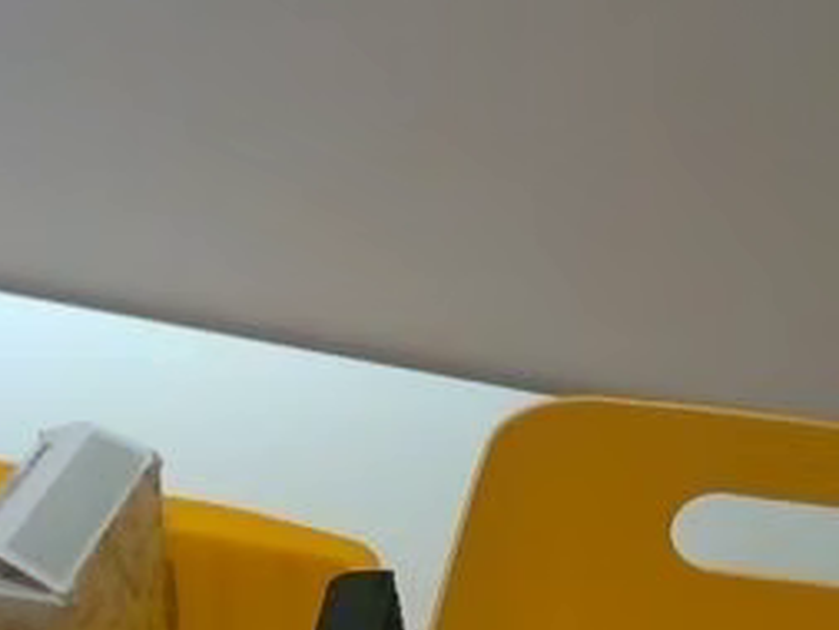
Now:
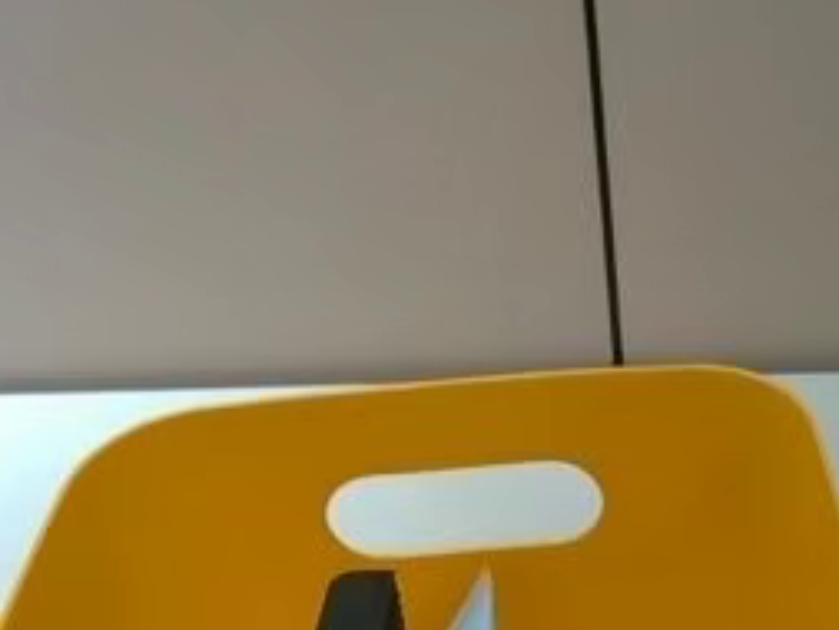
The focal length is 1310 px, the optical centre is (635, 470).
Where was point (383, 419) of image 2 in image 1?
[761, 444]
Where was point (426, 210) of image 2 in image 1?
[736, 263]
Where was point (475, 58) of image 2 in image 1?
[831, 137]
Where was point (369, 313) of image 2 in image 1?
[649, 344]
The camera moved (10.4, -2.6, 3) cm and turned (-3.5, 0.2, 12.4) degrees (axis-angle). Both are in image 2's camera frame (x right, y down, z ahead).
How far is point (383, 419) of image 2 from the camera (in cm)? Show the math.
In image 1: (761, 444)
Lens distortion: small
Corrected for the turn = (761, 444) rotated by (3.5, -0.2, -12.4) degrees = (740, 338)
Parallax in x = 740 − 383 = 357 px
Pixels from centre = 740 − 635 = 105 px
Depth = (focal length × move right − pixels from centre × move ahead) / parallax = (1310 × 10.4 − 105 × 3) / 357 = (13624 − 315) / 357 = 13309 / 357 = 37.3 cm
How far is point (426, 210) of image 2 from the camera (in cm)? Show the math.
In image 1: (736, 263)
Lens distortion: small
Corrected for the turn = (736, 263) rotated by (3.5, -0.2, -12.4) degrees = (677, 164)
Parallax in x = 677 − 426 = 251 px
Pixels from centre = 677 − 635 = 42 px
Depth = (focal length × move right − pixels from centre × move ahead) / parallax = (1310 × 10.4 − 42 × 3) / 251 = (13624 − 126) / 251 = 13498 / 251 = 53.8 cm
